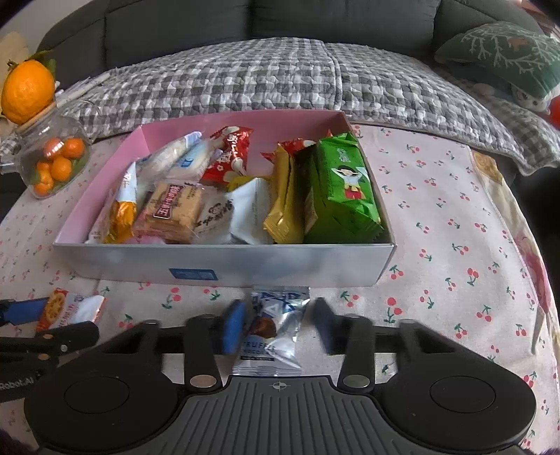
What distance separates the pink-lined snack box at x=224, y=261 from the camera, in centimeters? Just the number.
15.3
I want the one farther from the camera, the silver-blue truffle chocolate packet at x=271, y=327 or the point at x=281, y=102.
point at x=281, y=102
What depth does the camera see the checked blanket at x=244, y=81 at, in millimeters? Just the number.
312
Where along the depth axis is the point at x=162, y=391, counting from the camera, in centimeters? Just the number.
5.0
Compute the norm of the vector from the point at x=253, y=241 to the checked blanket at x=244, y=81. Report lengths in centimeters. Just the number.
27.8
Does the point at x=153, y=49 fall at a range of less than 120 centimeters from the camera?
Yes
